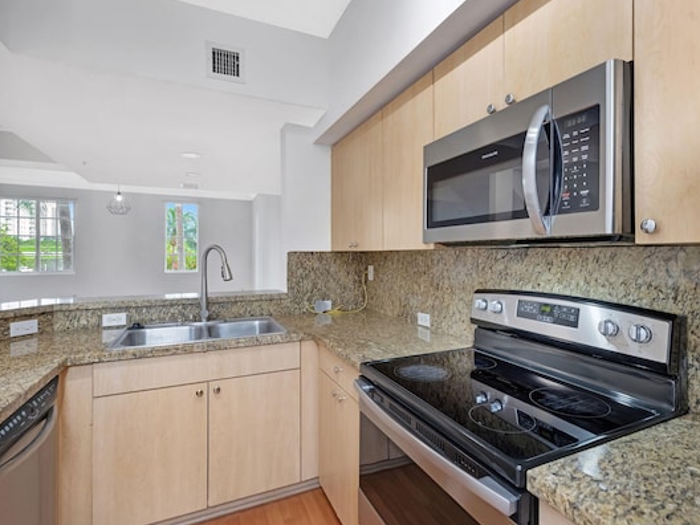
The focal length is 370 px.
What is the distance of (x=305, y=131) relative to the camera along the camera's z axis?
2.61m

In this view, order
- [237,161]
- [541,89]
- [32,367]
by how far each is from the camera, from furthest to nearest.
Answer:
1. [237,161]
2. [32,367]
3. [541,89]

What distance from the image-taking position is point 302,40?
2.23 metres

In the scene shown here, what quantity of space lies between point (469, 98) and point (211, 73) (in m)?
1.47

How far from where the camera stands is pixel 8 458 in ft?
3.72

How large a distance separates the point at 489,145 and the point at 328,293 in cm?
181

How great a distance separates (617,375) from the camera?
3.42 feet

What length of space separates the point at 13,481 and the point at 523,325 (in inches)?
66.1

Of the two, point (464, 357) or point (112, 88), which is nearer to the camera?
point (464, 357)

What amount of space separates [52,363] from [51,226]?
22.0 ft

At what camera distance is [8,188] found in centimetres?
639

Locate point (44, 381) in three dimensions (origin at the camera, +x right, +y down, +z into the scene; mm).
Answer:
(-1082, 421, 1389)

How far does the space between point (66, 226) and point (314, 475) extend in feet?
23.1

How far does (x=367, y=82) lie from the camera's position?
5.75ft

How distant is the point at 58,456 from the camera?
1.59 metres

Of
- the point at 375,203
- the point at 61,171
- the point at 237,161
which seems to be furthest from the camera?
the point at 61,171

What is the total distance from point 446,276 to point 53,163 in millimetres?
4745

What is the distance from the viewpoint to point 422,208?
4.99 feet

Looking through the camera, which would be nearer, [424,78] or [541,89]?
[541,89]

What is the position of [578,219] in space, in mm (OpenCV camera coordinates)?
(540, -102, 847)

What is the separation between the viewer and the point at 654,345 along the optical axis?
37.2 inches

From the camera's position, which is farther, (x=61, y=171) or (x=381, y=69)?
(x=61, y=171)

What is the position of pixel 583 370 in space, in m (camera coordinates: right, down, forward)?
(0.74, 0.34, 1.14)
